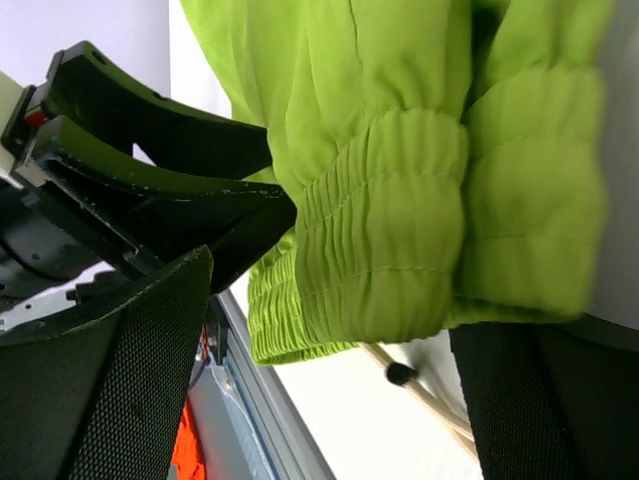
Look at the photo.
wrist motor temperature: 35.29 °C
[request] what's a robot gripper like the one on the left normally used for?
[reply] it's used for grabbing and holding things.
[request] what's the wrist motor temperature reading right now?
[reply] the wrist motor is at 35.29 °C.
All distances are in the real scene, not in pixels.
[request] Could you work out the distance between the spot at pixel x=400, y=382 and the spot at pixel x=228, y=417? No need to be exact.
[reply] Around 0.36 meters
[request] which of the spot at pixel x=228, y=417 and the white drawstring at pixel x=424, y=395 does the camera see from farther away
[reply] The spot at pixel x=228, y=417
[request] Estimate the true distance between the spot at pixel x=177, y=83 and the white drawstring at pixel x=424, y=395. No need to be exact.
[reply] Around 0.62 meters
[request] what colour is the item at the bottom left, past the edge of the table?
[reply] it's a bright orange-red.
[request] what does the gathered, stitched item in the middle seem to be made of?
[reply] thin, stretchy-edged fabric
